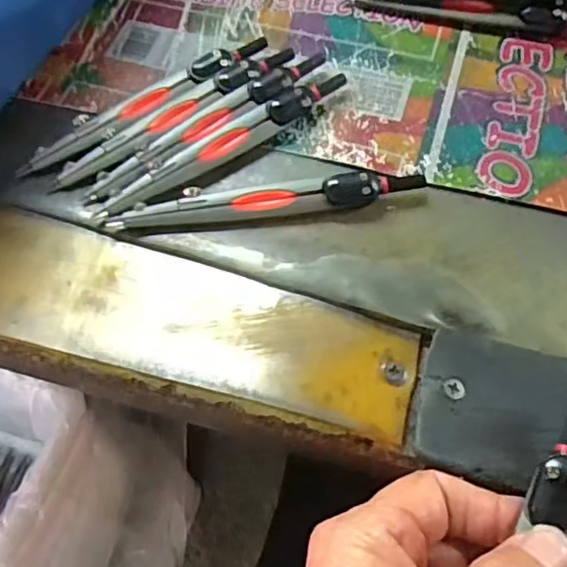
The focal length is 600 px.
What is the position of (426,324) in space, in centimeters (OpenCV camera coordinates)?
(5.4, 1.5, 22.7)

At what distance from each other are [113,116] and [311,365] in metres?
0.147

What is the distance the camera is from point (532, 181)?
0.262 meters

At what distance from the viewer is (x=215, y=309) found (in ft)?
0.762

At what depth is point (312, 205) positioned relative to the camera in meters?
0.253

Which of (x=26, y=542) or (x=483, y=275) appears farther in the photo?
(x=26, y=542)

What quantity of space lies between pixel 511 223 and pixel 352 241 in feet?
0.221

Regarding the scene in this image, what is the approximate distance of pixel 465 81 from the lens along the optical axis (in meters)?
0.293

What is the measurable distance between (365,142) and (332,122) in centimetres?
1.9

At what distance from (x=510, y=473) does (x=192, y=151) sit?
0.176 meters

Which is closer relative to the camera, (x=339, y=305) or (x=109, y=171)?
(x=339, y=305)

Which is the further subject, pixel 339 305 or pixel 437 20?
pixel 437 20

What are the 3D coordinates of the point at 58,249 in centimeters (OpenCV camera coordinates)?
(-9.4, -1.4, 25.0)

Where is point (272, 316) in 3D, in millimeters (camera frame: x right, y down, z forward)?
(-4, 13, 232)

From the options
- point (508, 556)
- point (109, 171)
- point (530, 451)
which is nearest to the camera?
point (508, 556)

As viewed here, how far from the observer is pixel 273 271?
0.240 meters

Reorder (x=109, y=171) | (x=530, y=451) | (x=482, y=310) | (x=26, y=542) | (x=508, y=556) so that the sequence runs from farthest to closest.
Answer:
(x=26, y=542) → (x=109, y=171) → (x=482, y=310) → (x=530, y=451) → (x=508, y=556)

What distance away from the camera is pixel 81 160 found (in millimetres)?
265

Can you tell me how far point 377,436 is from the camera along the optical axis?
213 mm

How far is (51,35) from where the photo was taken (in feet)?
0.974

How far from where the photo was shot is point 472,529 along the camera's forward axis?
0.629 ft

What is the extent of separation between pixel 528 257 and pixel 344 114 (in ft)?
0.349

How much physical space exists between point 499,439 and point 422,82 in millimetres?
174
